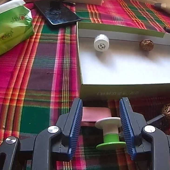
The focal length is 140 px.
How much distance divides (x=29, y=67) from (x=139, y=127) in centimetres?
18.5

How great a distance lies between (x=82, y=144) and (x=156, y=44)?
276mm

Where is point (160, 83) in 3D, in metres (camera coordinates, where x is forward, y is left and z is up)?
(0.173, -0.101, 0.000)

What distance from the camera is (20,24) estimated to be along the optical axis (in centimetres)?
22.0

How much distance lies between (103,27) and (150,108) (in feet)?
0.562

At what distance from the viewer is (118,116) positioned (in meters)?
0.181

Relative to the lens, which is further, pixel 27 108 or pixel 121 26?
pixel 121 26

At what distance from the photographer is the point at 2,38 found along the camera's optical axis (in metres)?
0.205

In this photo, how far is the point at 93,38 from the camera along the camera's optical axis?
273 millimetres

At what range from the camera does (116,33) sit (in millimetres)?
270

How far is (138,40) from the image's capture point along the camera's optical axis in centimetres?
28.6

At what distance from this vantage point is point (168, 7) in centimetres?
44.1

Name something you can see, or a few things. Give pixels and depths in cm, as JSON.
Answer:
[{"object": "pink eraser", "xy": [96, 114], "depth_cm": 15.7}, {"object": "white ribbed cap", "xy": [101, 42], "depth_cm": 23.7}, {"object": "green-and-white spool", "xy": [109, 133], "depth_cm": 14.3}, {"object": "walnut", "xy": [146, 44], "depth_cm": 25.4}, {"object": "shallow white box", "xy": [138, 86], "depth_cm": 17.3}]

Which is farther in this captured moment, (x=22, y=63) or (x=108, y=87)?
(x=22, y=63)

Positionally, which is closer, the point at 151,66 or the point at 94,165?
the point at 94,165

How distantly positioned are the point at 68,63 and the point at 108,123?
0.121m

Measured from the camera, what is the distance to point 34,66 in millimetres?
215

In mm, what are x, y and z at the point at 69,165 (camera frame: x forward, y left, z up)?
(139, 19, -88)
